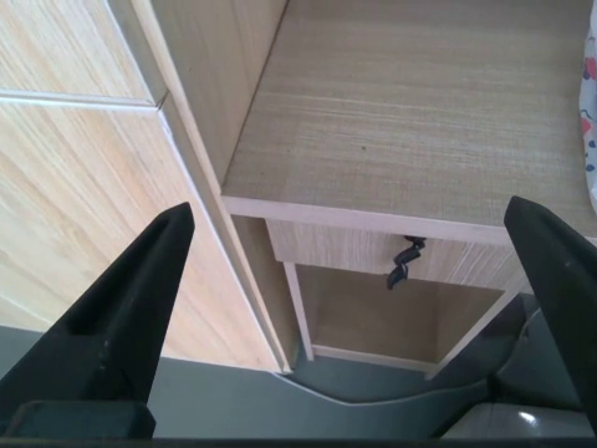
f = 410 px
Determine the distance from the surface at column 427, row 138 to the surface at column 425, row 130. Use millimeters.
11 mm
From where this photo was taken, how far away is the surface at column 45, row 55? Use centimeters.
21 cm
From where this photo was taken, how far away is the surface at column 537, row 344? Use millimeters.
832 mm
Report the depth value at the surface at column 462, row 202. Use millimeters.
302 mm
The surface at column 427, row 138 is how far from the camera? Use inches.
13 in
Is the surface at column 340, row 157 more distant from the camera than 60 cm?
no
